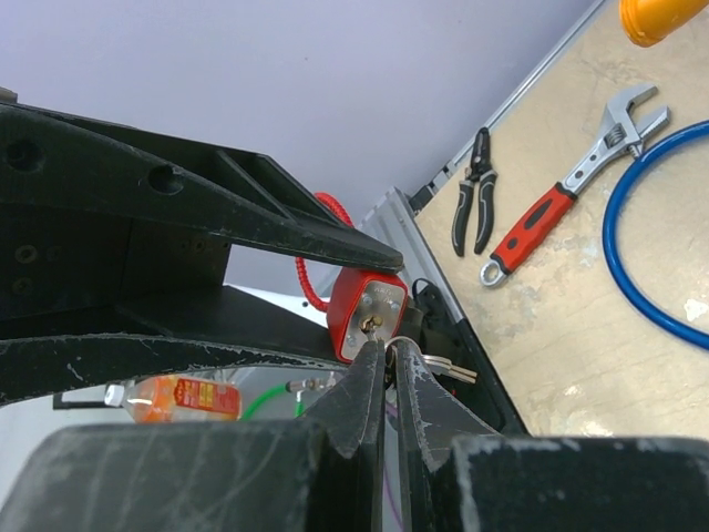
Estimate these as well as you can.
Of point column 644, row 225 and point column 280, row 370, the one nearer the lens is point column 644, row 225.
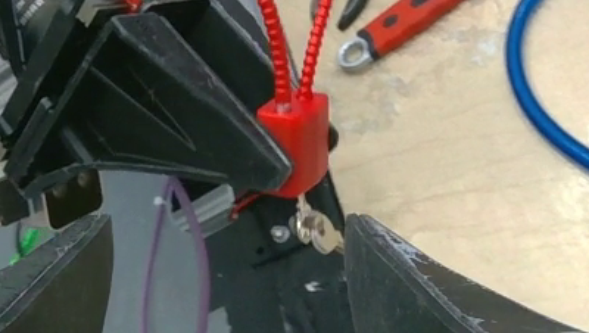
Of point column 424, row 245 and point column 164, row 239, the one nearer the lens is point column 424, row 245.
